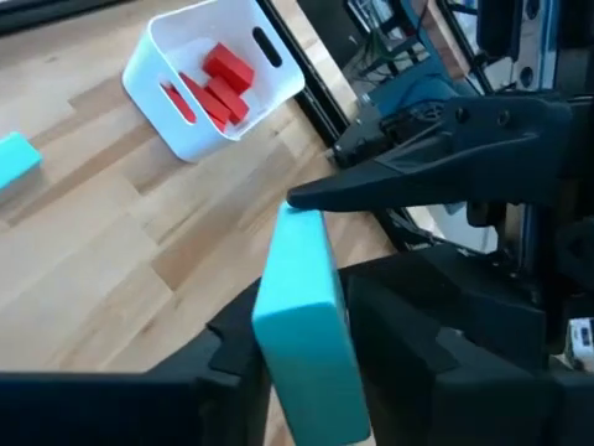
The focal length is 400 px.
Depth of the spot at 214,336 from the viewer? about 0.070 m
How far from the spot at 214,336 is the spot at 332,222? about 0.557 m
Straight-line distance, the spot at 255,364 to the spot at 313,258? about 0.032 m
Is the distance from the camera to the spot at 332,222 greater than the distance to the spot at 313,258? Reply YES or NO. YES
